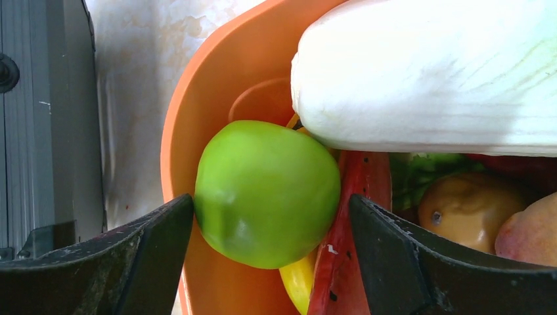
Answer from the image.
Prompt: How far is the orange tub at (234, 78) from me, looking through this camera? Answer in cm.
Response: 16.6 cm

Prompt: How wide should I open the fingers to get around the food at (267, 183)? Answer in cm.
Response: 7.0 cm

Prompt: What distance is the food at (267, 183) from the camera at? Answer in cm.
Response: 12.5 cm

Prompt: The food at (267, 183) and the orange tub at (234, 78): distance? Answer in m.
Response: 0.074 m

